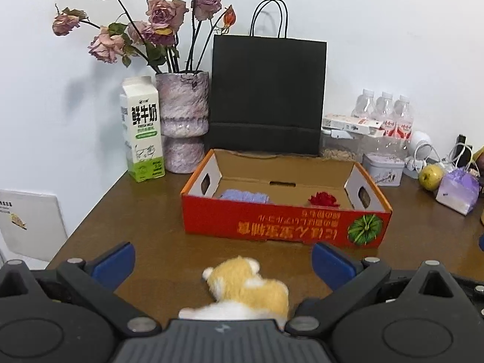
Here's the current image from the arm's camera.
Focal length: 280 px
Q1. Jaw opening for the milk carton?
A1. 0.081 m

Q2. Give me the depth of the apple.
A2. 0.559 m

Q3. How far away from the viewer does the orange-edged cardboard box at (290, 180) sit?
A3. 0.608 m

